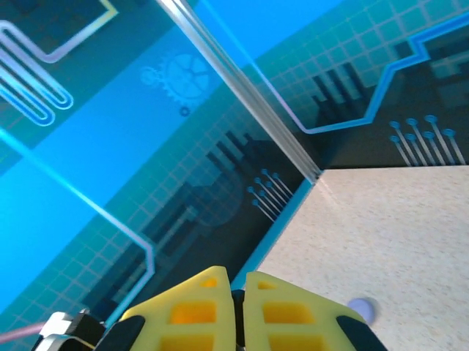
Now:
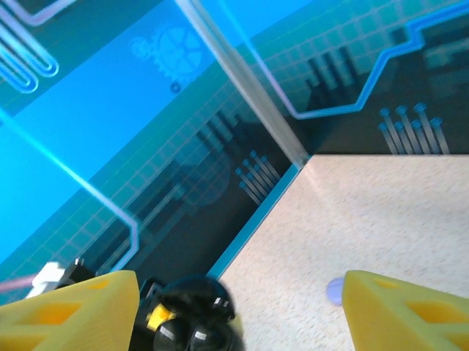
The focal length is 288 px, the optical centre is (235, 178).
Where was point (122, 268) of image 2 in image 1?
[138, 292]
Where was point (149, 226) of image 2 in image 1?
[164, 248]
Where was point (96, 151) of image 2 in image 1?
[110, 177]
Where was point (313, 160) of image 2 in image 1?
[325, 175]
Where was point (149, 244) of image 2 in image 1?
[164, 267]
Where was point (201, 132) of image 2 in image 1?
[212, 153]
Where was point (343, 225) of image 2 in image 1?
[359, 241]
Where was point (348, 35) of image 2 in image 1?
[351, 51]
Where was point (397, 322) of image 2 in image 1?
on the gripper
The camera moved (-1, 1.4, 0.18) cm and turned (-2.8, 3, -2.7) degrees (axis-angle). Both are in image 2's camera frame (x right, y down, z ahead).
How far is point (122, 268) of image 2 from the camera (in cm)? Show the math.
Match in image 1: (138, 292)
Lens distortion: small
Corrected for the turn = (138, 292) rotated by (2.8, -3, 2.7) degrees = (118, 273)
Shift in y = 273 - 268 = 5 px, too small to triangulate
Depth by eye: about 71.1 cm
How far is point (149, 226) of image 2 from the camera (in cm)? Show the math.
Match in image 1: (164, 248)
Lens distortion: small
Corrected for the turn = (164, 248) rotated by (2.8, -3, 2.7) degrees = (146, 230)
Shift in y = 230 - 226 = 4 px, too small to triangulate
Depth by eye: about 74.1 cm
